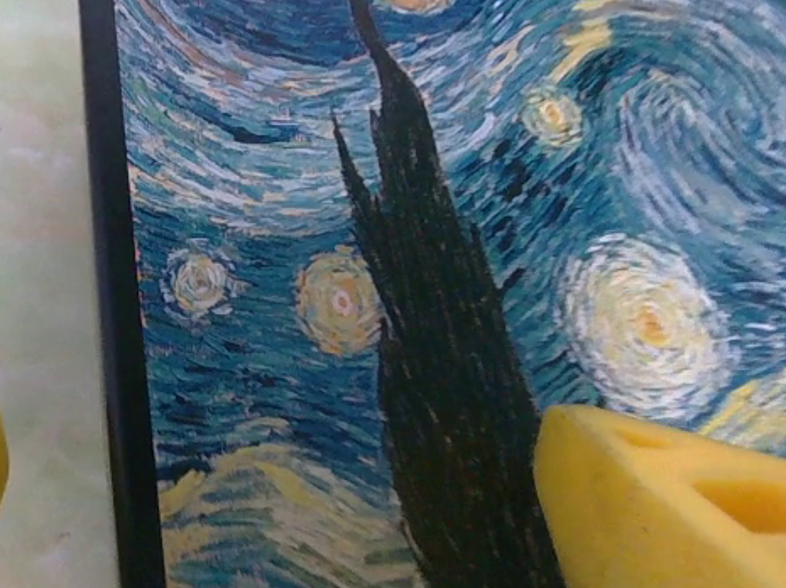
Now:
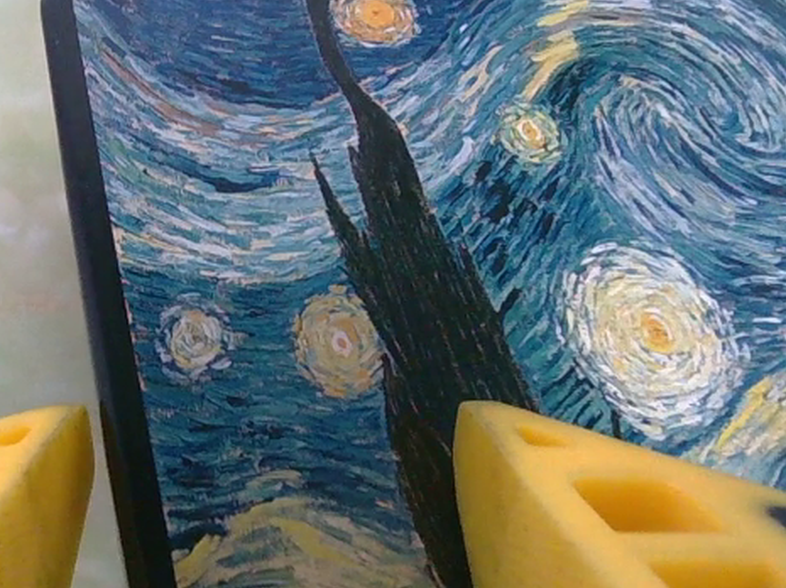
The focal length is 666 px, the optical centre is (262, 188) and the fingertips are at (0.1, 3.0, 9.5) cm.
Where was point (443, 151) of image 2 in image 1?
[464, 124]
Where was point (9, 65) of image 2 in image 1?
out of view
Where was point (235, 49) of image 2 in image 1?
[267, 1]
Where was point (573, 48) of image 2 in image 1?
[606, 35]
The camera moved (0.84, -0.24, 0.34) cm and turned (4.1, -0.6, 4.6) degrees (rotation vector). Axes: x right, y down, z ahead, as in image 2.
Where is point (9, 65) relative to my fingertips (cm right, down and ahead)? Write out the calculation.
Match in image 1: out of view, so can't triangulate
Estimated depth ≈ 20.1 cm
Right of the camera = (x - centre x) * depth / focal length = (9 - 262) * 20.1 / 666 = -7.6 cm
Down from the camera = (y - centre y) * depth / focal length = (65 - 188) * 20.1 / 666 = -3.7 cm
From the fingertips = (right, down, depth) - fingertips = (-7.6, -3.7, 20.1) - (0.1, 3.0, 9.5) = (-7.7, -6.7, 10.6) cm
Is that point where the fingertips would close? no
